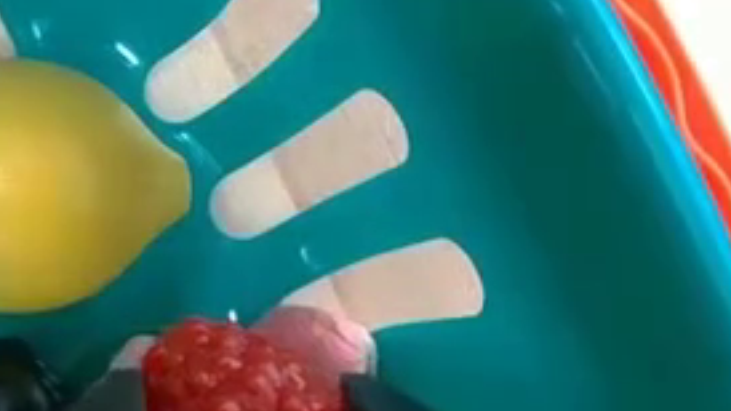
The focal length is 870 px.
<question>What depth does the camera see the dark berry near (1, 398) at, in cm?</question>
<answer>That's 14.8 centimetres.</answer>
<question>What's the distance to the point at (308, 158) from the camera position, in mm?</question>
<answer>Roughly 164 millimetres.</answer>
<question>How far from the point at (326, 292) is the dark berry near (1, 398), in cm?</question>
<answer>Approximately 6.6 centimetres.</answer>
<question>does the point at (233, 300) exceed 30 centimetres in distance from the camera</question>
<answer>No.</answer>
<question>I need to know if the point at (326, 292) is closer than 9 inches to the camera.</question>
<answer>Yes.</answer>
